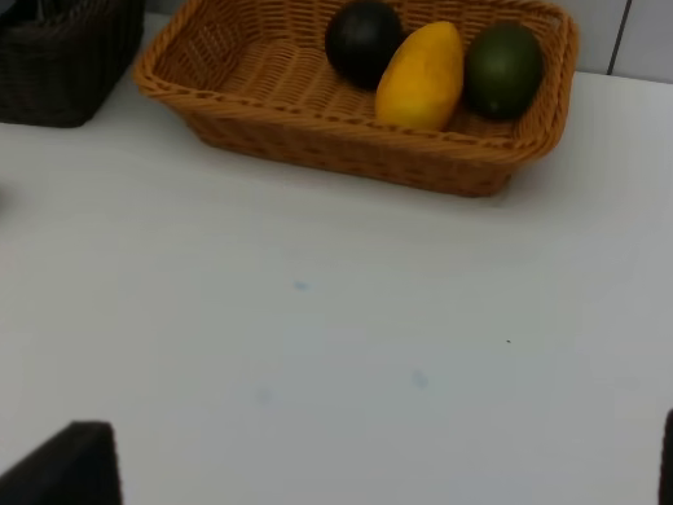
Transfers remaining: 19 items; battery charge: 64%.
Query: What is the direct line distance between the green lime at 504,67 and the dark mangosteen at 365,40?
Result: 4.2 in.
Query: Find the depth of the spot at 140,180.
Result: 22.0 in.
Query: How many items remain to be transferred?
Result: 19 items
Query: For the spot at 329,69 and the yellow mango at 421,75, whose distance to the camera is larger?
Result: The spot at 329,69.
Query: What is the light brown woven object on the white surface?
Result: A wicker basket
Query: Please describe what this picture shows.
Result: A white surface is shown with a brown wicker container holding a yellow, a dark green and a black fruit-like item, beside part of a darker container.
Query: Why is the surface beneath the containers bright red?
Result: It is not red; it is white.
